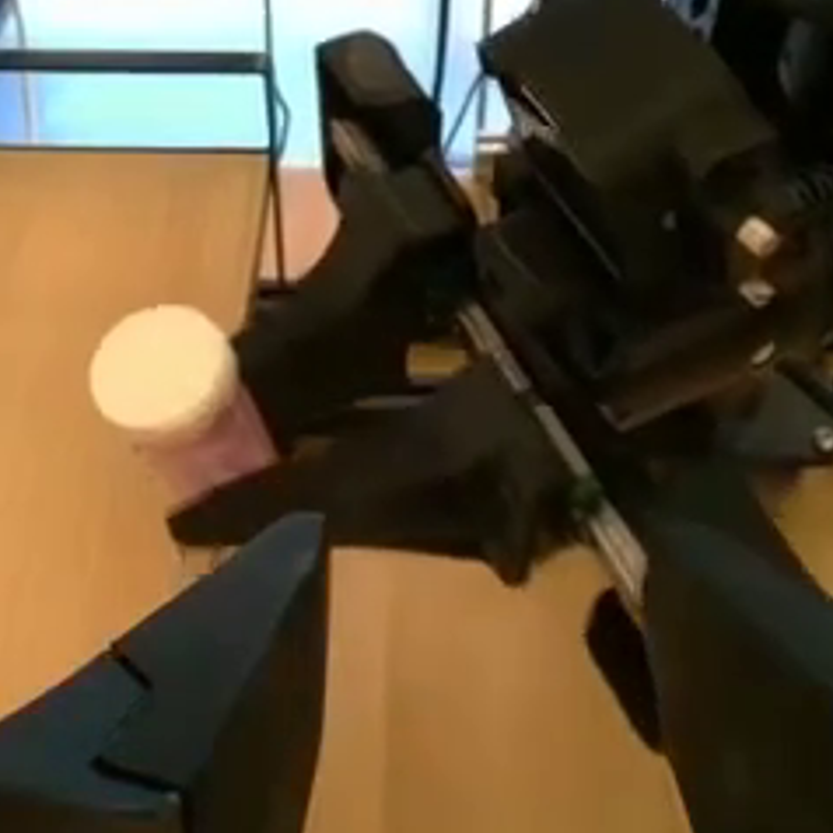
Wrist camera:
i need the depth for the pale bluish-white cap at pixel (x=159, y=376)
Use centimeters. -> 21.6cm
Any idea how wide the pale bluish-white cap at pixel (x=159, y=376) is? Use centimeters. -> 2.5cm
